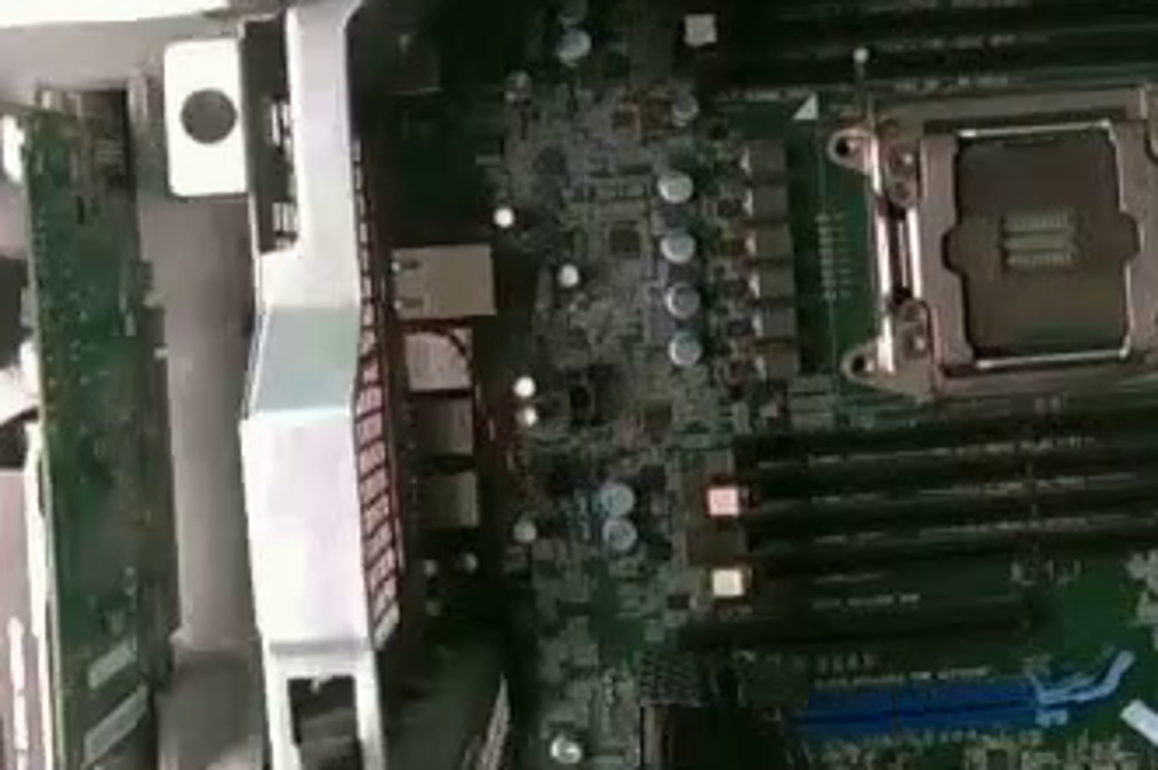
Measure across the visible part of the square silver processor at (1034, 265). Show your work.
True span: about 7.6 cm
Opposite edges: (1021, 97), (1045, 390)
Span in pixels = sqrt((1045 - 1021)^2 + (390 - 97)^2) = 294 px
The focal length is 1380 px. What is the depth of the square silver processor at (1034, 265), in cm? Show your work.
Depth = focal length * true span / span in pixels = 1380 * 7.6 / 294 = 35.7 cm
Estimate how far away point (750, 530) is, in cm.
34.8
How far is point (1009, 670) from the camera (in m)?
0.357
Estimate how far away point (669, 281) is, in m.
0.355
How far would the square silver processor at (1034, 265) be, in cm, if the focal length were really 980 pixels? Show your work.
Depth = focal length * true span / span in pixels = 980 * 7.6 / 294 = 25.3 cm
